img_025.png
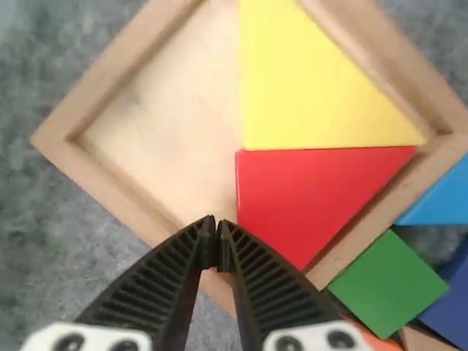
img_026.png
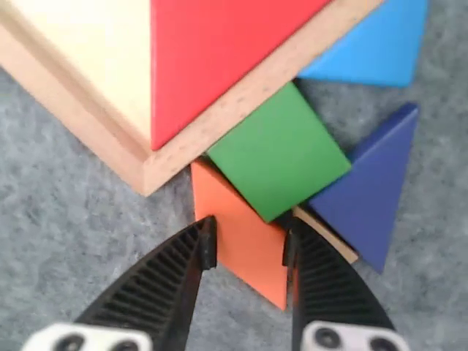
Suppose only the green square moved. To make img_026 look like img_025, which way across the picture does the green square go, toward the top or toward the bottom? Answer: toward the bottom
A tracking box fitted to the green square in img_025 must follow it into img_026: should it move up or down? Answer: up
